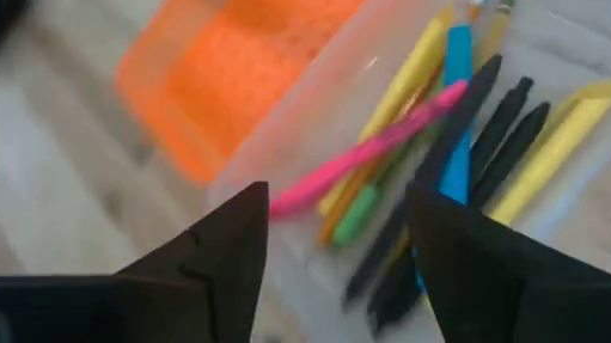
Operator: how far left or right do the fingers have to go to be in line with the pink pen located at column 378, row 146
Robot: Maybe 3.0 centimetres right.
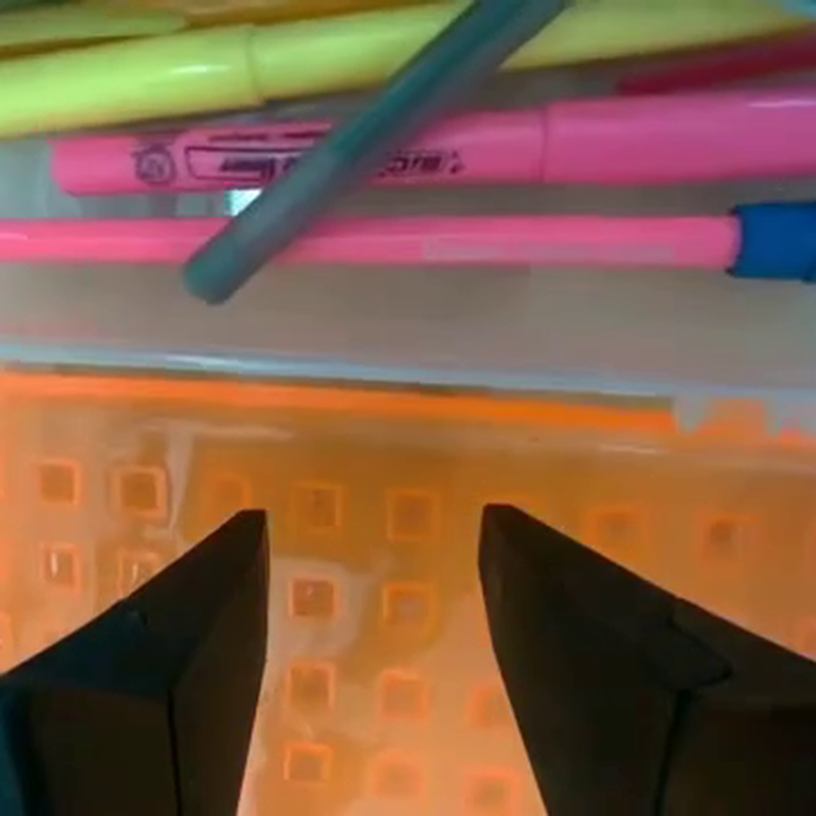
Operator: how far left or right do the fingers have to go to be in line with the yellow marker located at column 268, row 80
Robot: Maybe 1.7 centimetres left.
